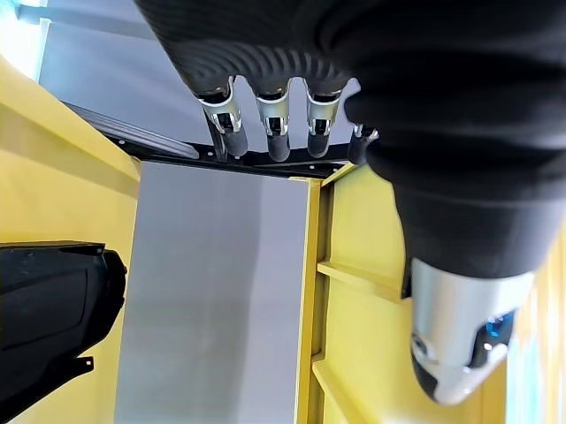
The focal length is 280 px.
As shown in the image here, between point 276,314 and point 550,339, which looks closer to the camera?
point 550,339

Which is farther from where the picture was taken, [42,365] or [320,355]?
[320,355]

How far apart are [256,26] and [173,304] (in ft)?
2.671

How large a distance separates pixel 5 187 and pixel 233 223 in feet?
2.005

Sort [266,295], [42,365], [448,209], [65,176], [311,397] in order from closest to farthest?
[448,209] → [42,365] → [65,176] → [311,397] → [266,295]

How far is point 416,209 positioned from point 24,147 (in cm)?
30.3

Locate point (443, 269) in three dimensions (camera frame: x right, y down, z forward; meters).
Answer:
(0.034, 0.009, 0.062)

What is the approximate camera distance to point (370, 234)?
0.382 m

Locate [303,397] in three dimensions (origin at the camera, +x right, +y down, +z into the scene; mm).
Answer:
(23, 275, 448)

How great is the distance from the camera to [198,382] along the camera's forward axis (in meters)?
0.776

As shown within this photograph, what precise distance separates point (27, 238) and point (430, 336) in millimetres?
310

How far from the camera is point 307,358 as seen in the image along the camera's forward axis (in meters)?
0.468

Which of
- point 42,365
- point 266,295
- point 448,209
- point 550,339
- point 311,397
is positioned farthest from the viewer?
point 266,295

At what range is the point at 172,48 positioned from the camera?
0.254 feet

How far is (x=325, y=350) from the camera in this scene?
47.0cm

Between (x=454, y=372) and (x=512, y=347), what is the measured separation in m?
0.131

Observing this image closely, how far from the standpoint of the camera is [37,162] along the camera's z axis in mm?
244

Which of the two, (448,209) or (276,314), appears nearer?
(448,209)

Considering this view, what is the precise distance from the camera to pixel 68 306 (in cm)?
28.7

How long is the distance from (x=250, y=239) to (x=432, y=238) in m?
0.785

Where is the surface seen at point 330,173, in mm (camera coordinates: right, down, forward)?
(74, -97, 495)

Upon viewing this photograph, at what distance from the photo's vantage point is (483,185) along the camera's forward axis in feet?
0.161

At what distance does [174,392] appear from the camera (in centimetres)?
76.1
